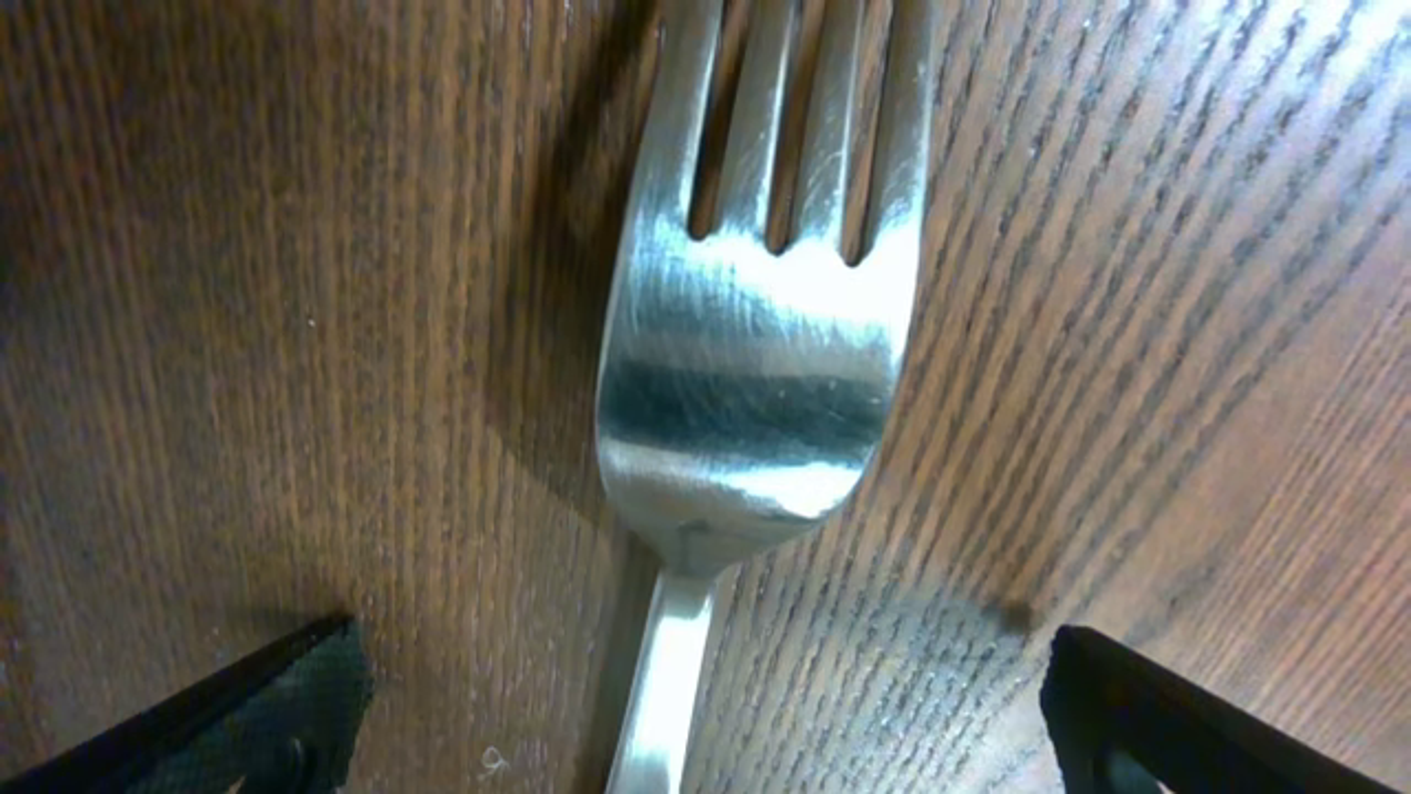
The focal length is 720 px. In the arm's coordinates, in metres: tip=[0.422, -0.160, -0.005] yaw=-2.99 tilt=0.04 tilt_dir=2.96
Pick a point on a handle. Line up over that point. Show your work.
Handle: at (649, 762)
Where the gripper would land: (697, 655)
Gap right in the image ≈ -0.007 m
Gap up in the image ≈ -0.020 m
Image right, in the arm's axes = (cos(yaw), sin(yaw)) = (cos(-2.99), sin(-2.99)) = (-0.989, -0.151)
Image up, in the arm's axes = (-sin(yaw), cos(yaw)) = (0.151, -0.989)
Move = gap right × image right + gap up × image up = -0.007 × (-0.989, -0.151) + (-0.020) × (0.151, -0.989) = (0.004, 0.021) m
Target = tip + move = (0.422, -0.160) + (0.004, 0.021) = (0.426, -0.139) m
Distance to move = √(0.004² + 0.021²) = 0.021 m
Lined up before moving (within 0.02 m)? 0.021 ≥ 0.02, so no
